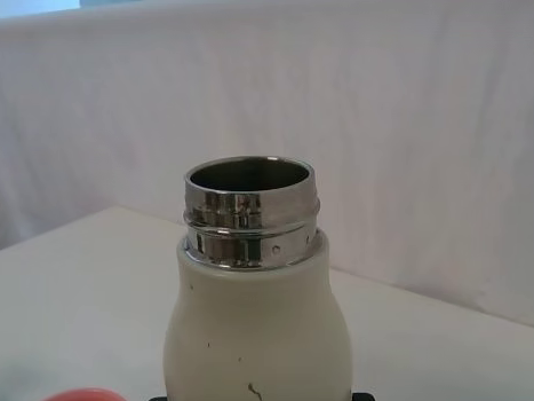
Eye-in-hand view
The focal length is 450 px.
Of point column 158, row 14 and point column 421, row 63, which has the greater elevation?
Point column 158, row 14 is higher.
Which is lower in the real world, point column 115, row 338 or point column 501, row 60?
Point column 115, row 338 is lower.
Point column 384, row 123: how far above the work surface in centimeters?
Its height is 17.8 centimetres.
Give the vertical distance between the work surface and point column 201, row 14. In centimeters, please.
Its height is 28.1 centimetres.
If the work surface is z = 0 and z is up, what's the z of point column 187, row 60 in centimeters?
Its height is 23.5 centimetres.
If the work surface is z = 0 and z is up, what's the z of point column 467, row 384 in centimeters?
It's 0.0 centimetres up.
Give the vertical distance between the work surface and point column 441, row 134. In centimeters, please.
It's 17.2 centimetres up.
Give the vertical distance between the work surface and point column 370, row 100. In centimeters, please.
It's 19.8 centimetres up.
